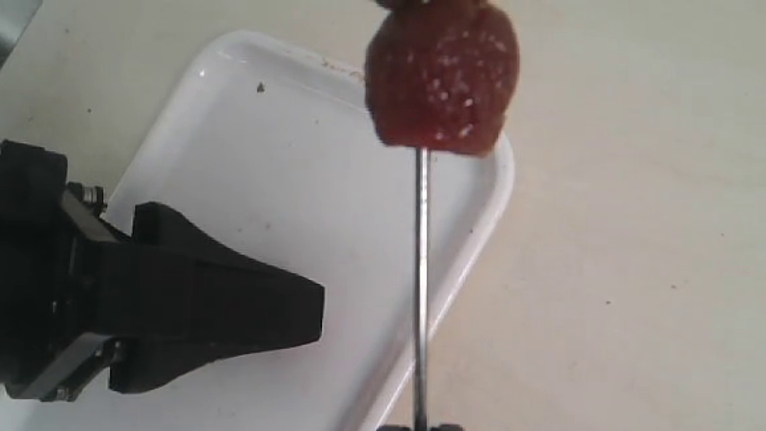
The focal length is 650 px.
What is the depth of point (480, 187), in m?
0.247
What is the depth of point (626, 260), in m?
0.219
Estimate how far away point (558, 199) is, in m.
0.235
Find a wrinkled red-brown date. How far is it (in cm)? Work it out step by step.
Pixel: (444, 56)
Edges: (366, 77), (517, 77)
Span in pixels = 517 - 366 = 151 px
Actual span ≈ 2.3 cm
Depth = focal length · actual span / span in pixels = 650 · 2.3 / 151 = 9.9 cm
